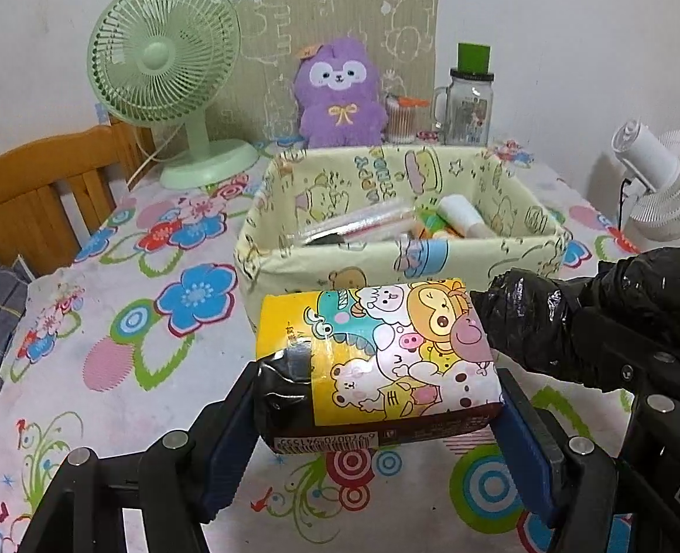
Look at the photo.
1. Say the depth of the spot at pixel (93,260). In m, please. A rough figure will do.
0.38
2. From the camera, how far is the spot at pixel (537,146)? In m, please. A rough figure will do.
0.68
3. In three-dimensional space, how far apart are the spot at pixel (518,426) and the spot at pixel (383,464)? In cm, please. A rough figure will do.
13
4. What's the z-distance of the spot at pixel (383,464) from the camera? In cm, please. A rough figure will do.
19
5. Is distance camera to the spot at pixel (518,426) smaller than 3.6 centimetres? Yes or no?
no
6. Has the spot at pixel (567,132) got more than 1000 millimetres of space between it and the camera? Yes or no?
no
